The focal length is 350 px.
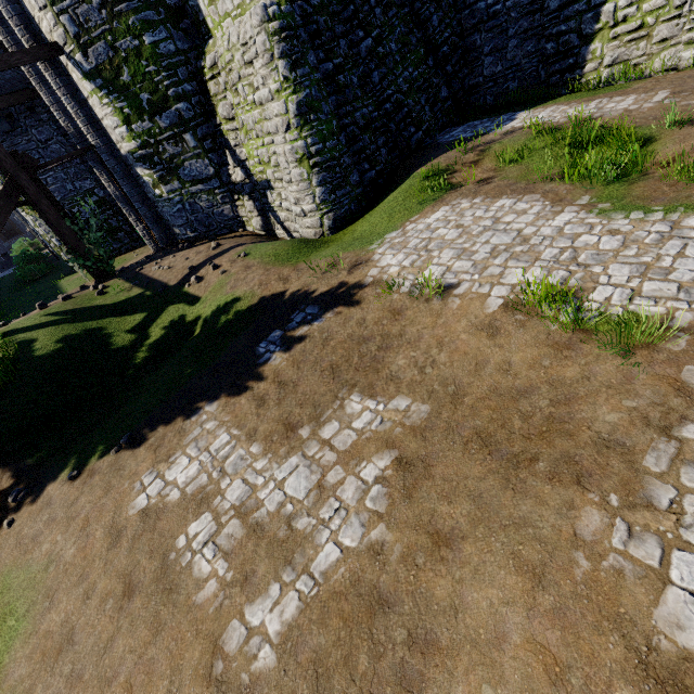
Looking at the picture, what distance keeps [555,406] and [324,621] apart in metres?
3.28

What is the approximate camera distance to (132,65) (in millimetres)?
11383

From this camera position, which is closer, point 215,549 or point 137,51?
point 215,549

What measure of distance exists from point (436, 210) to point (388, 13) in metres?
7.42

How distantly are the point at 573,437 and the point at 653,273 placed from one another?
286cm

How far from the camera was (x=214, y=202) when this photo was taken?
1408 centimetres

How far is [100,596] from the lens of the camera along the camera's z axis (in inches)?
174

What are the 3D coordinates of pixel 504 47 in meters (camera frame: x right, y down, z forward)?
(5.48, -10.42, 12.05)

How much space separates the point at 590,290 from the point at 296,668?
5532 millimetres

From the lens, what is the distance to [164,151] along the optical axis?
42.4ft

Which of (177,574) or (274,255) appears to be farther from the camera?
(274,255)

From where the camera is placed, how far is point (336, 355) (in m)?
6.23

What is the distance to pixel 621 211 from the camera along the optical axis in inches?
235

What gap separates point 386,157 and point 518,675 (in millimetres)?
12607

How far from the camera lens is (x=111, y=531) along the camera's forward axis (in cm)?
511

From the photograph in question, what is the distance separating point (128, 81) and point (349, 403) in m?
13.8

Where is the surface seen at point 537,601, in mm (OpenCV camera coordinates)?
(1438, 1921, 2621)

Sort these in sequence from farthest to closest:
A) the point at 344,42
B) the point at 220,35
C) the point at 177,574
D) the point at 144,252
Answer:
the point at 144,252
the point at 220,35
the point at 344,42
the point at 177,574

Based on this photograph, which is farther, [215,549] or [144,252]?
[144,252]

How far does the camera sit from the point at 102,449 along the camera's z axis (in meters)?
6.70

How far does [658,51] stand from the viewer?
9758 millimetres

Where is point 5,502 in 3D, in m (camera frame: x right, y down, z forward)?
(-6.45, 2.94, 6.56)

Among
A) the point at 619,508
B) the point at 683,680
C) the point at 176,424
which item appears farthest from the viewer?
the point at 176,424
